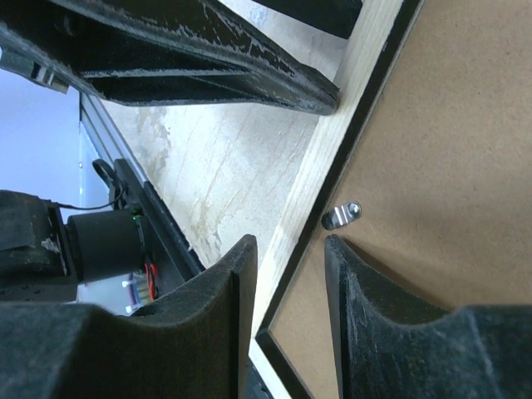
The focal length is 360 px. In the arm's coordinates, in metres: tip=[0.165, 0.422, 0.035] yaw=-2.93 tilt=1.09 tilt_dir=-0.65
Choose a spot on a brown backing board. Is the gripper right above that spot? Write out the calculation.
Brown backing board: pixel (492, 174)
Spot straight below the gripper: (310, 238)
Gap right in the image ≈ 0.070 m
Gap up in the image ≈ 0.031 m
Image right, in the arm's axes = (cos(yaw), sin(yaw)) = (cos(-2.93), sin(-2.93)) = (-0.978, -0.210)
Image up, in the arm's axes = (-sin(yaw), cos(yaw)) = (0.210, -0.978)
Move = gap right × image right + gap up × image up = 0.070 × (-0.978, -0.210) + 0.031 × (0.210, -0.978) = (-0.062, -0.045) m
Goal = tip + move = (0.165, 0.422) + (-0.062, -0.045) = (0.103, 0.377) m
Length of the move = √((-0.062)² + (-0.045)²) = 0.077 m
Lined up (within 0.02 m)? 0.077 ≥ 0.02, so no
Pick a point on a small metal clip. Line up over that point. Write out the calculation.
Small metal clip: pixel (343, 214)
Spot straight below the gripper: (310, 238)
Gap right in the image ≈ 0.014 m
Gap up in the image ≈ 0.012 m
Image right, in the arm's axes = (cos(yaw), sin(yaw)) = (cos(-2.93), sin(-2.93)) = (-0.978, -0.210)
Image up, in the arm's axes = (-sin(yaw), cos(yaw)) = (0.210, -0.978)
Move = gap right × image right + gap up × image up = 0.014 × (-0.978, -0.210) + 0.012 × (0.210, -0.978) = (-0.011, -0.015) m
Goal = tip + move = (0.165, 0.422) + (-0.011, -0.015) = (0.154, 0.407) m
Length of the move = √((-0.011)² + (-0.015)²) = 0.019 m
Lined up before the move (within 0.02 m)? 0.019 < 0.02, so yes
